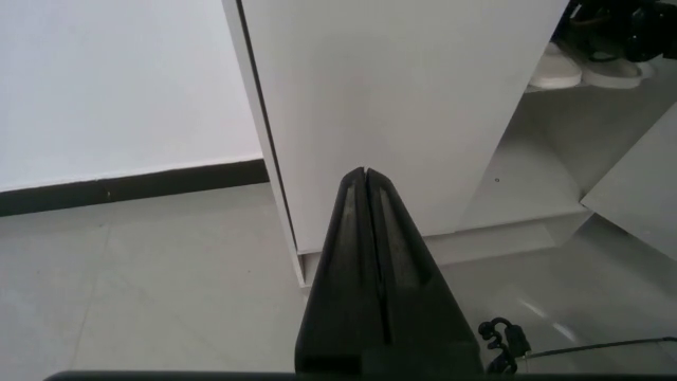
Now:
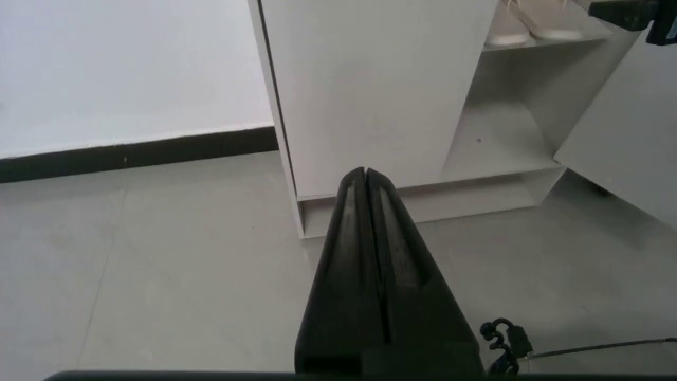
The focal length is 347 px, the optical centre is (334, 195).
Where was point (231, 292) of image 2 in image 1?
[222, 350]
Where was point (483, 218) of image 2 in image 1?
[500, 262]
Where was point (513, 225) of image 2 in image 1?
[533, 271]
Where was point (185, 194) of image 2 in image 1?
[174, 232]
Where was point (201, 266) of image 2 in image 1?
[190, 318]
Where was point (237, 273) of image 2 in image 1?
[229, 327]
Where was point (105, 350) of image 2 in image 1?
out of view
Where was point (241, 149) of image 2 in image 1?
[235, 182]
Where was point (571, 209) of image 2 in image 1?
[596, 251]
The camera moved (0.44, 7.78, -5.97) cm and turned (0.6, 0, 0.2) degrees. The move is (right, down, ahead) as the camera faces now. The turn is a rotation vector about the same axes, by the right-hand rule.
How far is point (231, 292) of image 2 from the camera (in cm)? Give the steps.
In image 1: (222, 350)
Lens distortion: small
With the camera's turn undone = (222, 350) rotated by (-0.6, 0, -0.2) degrees = (222, 355)
Disparity in y = 355 - 292 = 63 px
Pixels from centre = 355 - 195 = 160 px
Depth = (focal length * move down - pixels from centre * move ahead) / disparity = (347 * 7.78 - 160 * (-5.97)) / 63 = (2699.66 - (-955.2)) / 63 = 3654.86 / 63 = 58.0 cm
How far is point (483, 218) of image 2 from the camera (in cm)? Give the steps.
In image 1: (500, 262)
Lens distortion: small
With the camera's turn undone = (500, 262) rotated by (-0.6, 0, -0.2) degrees = (501, 265)
Disparity in y = 265 - 218 = 47 px
Pixels from centre = 265 - 195 = 70 px
Depth = (focal length * move down - pixels from centre * move ahead) / disparity = (347 * 7.78 - 70 * (-5.97)) / 47 = (2699.66 - (-417.9)) / 47 = 3117.56 / 47 = 66.3 cm
